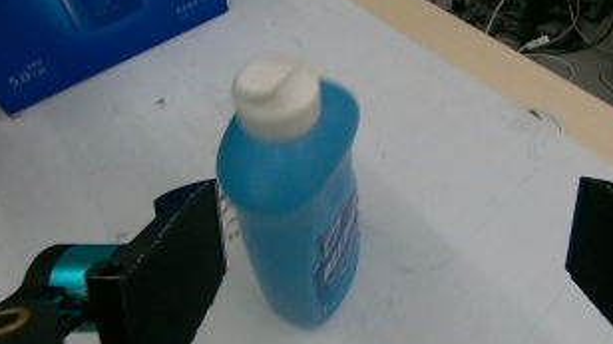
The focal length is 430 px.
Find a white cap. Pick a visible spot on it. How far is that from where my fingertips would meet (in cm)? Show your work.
Where the fingertips would meet: pixel (383, 199), depth ≈ 11.2 cm
White cap: pixel (275, 84), depth ≈ 17.2 cm
Forward = object depth - fingertip depth = 17.2 - 11.2 = 6.0 cm
Right of the fingertips ≈ -3.8 cm
Down from the fingertips ≈ -4.2 cm
Distance = √(forward² + right² + down²) = √(6.0² + (-3.8)² + (-4.2)²) = 8.3 cm
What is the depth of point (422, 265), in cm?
31.9
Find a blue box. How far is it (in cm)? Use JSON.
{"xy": [52, 4], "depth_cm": 37.5}
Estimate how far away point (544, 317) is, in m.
0.297
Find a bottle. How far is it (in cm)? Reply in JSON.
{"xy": [287, 179], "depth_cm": 18.2}
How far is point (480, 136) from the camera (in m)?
0.391
